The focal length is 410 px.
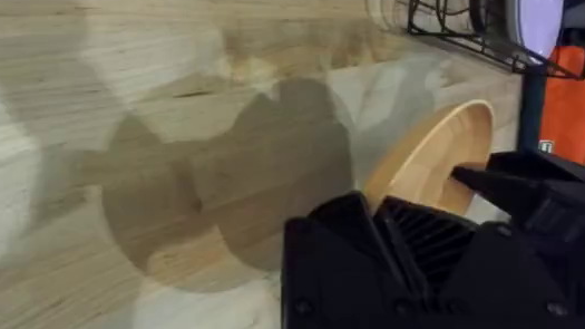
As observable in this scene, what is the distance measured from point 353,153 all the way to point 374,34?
127mm

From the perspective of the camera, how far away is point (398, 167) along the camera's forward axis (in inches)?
7.90

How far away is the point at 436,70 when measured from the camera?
0.53 meters

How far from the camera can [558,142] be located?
0.75 meters

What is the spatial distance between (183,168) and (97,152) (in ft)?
0.21

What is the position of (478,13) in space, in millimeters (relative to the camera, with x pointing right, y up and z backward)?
(172, 139, -384)

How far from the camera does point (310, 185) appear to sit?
1.304 ft

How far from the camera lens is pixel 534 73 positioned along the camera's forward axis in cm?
69.9

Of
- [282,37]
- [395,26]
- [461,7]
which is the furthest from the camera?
[461,7]

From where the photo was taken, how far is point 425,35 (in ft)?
1.58

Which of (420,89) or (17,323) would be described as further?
(420,89)

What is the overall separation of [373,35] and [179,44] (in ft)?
0.74

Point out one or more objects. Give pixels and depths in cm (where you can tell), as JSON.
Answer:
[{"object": "black wire rack", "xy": [447, 16]}, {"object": "lilac plate", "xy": [540, 6], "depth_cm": 63.8}]

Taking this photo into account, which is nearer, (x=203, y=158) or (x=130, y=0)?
(x=130, y=0)

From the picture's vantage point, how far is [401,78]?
0.48m

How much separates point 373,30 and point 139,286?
13.11 inches

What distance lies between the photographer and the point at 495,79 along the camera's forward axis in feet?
2.13

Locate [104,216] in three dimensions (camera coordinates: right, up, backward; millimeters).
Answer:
(-126, -35, -265)
